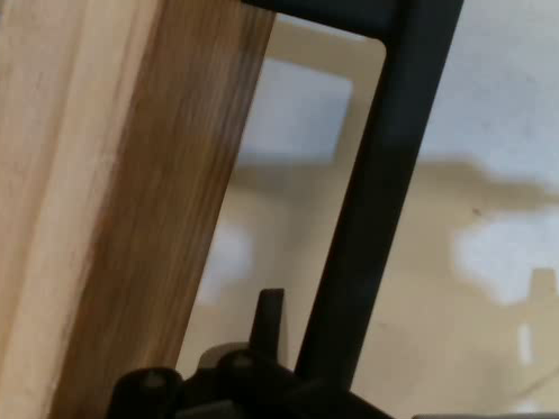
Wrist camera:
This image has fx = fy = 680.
Which is further into the scene, the black bar handle at (395, 155) or the spot at (440, 390)? Answer in a sentence.

Of the pair the black bar handle at (395, 155) and the spot at (440, 390), the one farther out is the spot at (440, 390).

Which is further into the scene, the spot at (399, 114) or the spot at (309, 194)? Answer in a sentence.

Of the pair the spot at (399, 114) and the spot at (309, 194), the one farther out is the spot at (309, 194).

How far off is the spot at (228, 290) from whoever took this picture, in mm? Roughly is fine. Tell me briefly.

The scene depth at the spot at (228, 290) is 249 mm.

What's the z-distance of the spot at (533, 74) from the camera, in mm? Roughly is fine. Answer in a sentence.

The distance from the camera to the spot at (533, 74) is 235 mm.

Give me the depth of the spot at (266, 152). In mm, please. Roughly is fine. Answer in a sentence.

The distance between the lens and the spot at (266, 152) is 248 mm.

The spot at (416, 271): more than 420 mm from the lens or not?

no

Determine the distance from the black bar handle at (395, 155) to the spot at (228, 290). In mm, please. Roughly is fine. Answer in a sentence.

The segment joining the black bar handle at (395, 155) and the spot at (228, 290) has a length of 120 mm.

What's the spatial distance between the spot at (416, 271) and the spot at (399, 114), in mm? Roughly is fine. Answer in a sentence.

The direct distance between the spot at (416, 271) and the spot at (399, 114) works out to 108 mm.

